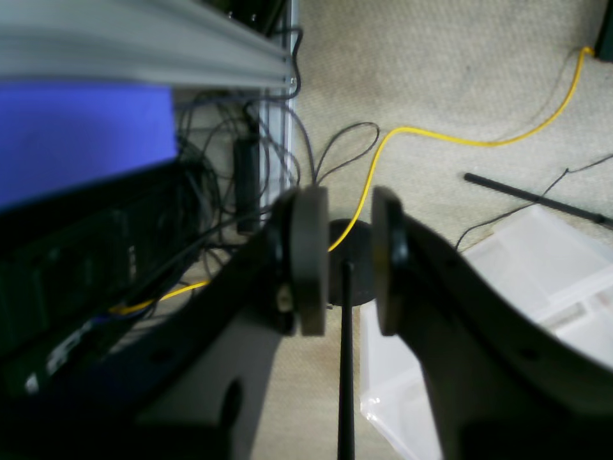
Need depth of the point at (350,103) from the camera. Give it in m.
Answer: The distance from the camera to the point at (350,103) is 0.699 metres.
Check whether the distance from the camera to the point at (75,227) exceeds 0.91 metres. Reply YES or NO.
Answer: NO
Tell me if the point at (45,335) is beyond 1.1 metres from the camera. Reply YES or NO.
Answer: NO
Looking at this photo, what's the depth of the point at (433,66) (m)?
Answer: From the lens, the point at (433,66) is about 0.656 metres away.
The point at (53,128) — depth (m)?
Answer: The depth of the point at (53,128) is 0.142 metres.
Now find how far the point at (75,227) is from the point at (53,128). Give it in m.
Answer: The real-world distance between the point at (53,128) and the point at (75,227) is approximately 0.361 metres.
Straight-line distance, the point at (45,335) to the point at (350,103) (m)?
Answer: As the crow flies, the point at (45,335) to the point at (350,103) is 0.600 metres.
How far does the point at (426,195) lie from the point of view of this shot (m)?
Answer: The distance from the camera to the point at (426,195) is 0.749 metres.
